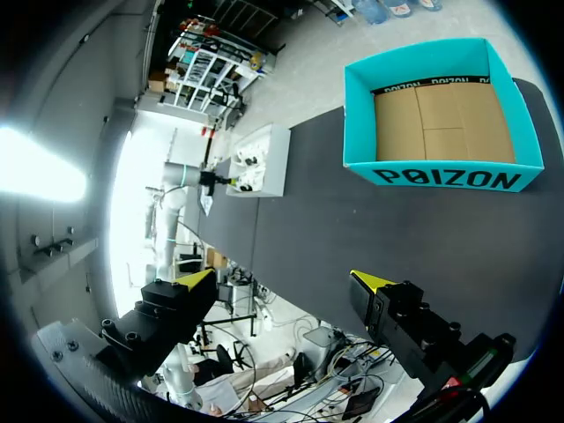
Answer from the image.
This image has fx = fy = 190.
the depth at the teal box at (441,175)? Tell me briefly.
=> 0.25 m or so.
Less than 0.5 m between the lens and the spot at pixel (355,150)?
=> Yes.
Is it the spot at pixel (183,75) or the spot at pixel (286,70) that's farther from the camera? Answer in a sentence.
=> The spot at pixel (183,75) lies farther out.
